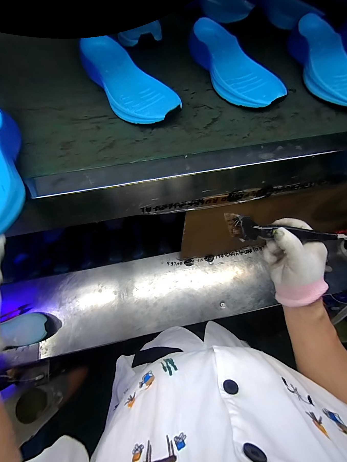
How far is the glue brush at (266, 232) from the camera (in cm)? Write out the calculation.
Edge pixels: (224, 218), (346, 240)
Physical span across the line of sight ≈ 17.5 cm
Span in the image = sqrt((346 - 224)^2 + (240 - 218)^2) = 124 px
Focal length ≈ 190 px
Depth = focal length * physical span / span in the image = 190 * 17.5 / 124 = 26.8 cm
